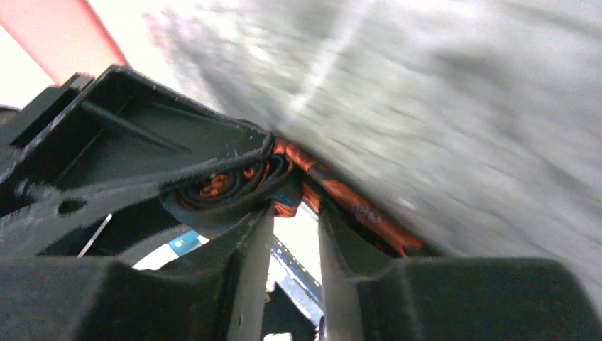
[request] How far is point column 92, row 133 from where the picture was taken?
[reply] Somewhere near 0.137 m.
[request] How far is point column 269, row 79 from where the picture was taken?
[reply] Somewhere near 0.120 m.
[request] How far is point column 99, row 135 from where the picture was taken?
[reply] Somewhere near 0.139 m.
[request] How far is point column 382, row 34 from where the picture was taken?
[reply] Somewhere near 0.066 m.
[request] How far is point column 495, row 256 from where the picture was taken?
[reply] Somewhere near 0.082 m.
[request] How far is point column 293, row 268 from where the picture was taken?
[reply] Somewhere near 0.383 m.
[request] I'd like the distance from the camera to point column 346, row 171.
[reply] Roughly 0.119 m from the viewpoint.
